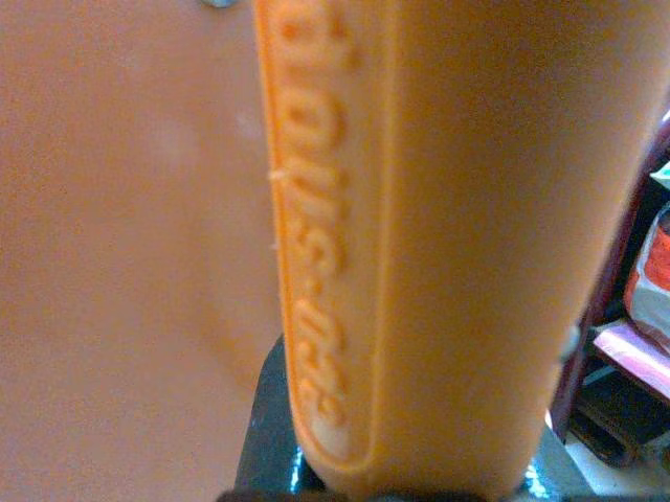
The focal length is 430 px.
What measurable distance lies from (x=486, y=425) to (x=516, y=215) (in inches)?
1.20

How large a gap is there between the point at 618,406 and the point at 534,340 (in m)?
0.962

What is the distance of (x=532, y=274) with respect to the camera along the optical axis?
1.89 inches

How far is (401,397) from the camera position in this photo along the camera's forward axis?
0.057m

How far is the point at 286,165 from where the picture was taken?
0.055 metres

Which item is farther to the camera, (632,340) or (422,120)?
(632,340)

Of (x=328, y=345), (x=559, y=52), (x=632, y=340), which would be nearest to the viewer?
(x=559, y=52)

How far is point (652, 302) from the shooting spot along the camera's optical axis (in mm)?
681

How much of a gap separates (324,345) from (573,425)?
1.001 m

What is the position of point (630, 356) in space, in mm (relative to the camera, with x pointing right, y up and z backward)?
(490, -179, -711)

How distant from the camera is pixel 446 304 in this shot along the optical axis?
4.9cm

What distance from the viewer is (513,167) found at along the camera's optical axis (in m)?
0.042

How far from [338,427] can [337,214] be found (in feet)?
0.111

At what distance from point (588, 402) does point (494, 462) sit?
0.965 m

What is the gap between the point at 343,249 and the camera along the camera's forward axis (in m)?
0.053

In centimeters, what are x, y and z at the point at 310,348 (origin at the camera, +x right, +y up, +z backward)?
(-0.4, -1.5, -6.4)

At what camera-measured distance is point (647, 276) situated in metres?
0.682

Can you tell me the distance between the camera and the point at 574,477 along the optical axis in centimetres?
6.5

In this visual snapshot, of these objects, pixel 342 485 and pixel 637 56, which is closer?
pixel 637 56

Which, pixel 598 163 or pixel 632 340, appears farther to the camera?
pixel 632 340

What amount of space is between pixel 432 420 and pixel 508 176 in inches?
1.35

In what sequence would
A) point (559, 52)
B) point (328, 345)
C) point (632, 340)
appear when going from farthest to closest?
point (632, 340) > point (328, 345) > point (559, 52)

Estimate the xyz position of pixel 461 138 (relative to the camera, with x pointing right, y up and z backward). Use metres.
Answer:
(0.012, 0.011, -0.042)
